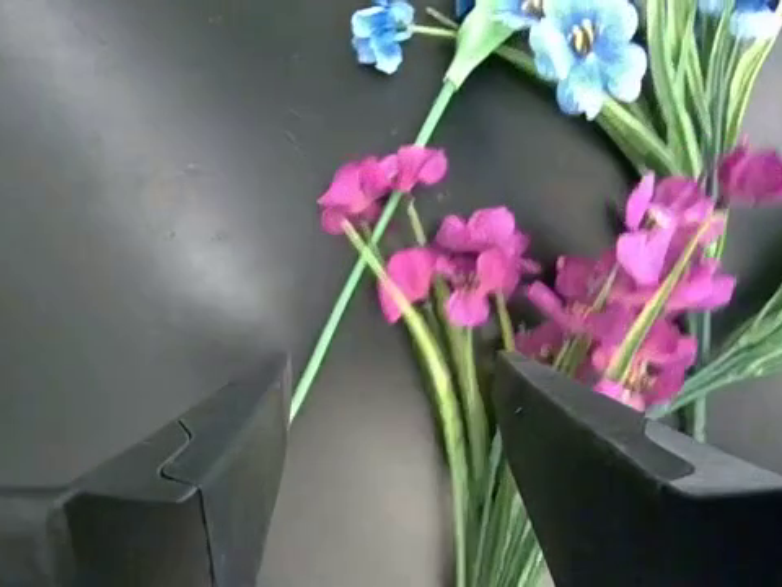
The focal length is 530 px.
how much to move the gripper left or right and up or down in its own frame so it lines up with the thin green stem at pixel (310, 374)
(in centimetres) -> In the gripper's frame, pointing the fingers straight at the thin green stem at pixel (310, 374) calls for a shift of 2.9 cm to the left and 5.2 cm down.
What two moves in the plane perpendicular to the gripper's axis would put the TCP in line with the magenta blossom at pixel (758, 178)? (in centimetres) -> In the tool frame, pointing the fingers straight at the magenta blossom at pixel (758, 178) calls for a shift of 15.0 cm to the right and 2.3 cm up.
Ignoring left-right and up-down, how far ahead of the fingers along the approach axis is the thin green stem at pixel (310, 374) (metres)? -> 0.091 m.
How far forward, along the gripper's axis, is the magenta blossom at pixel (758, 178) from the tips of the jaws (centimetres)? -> The magenta blossom at pixel (758, 178) is 11.6 cm ahead.
